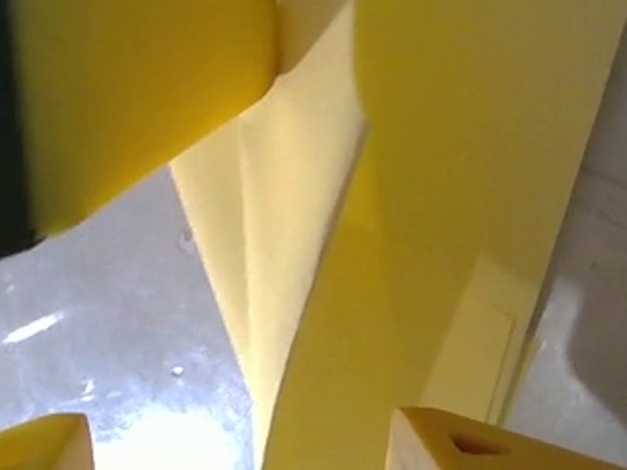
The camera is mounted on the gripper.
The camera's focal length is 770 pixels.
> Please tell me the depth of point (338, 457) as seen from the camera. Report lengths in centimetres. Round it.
14 centimetres
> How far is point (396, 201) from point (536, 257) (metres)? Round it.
0.02 metres
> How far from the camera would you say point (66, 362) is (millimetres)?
220 millimetres
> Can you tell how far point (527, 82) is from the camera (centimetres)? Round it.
10 centimetres
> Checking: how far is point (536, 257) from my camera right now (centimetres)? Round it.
10 centimetres
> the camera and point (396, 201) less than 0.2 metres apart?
Yes
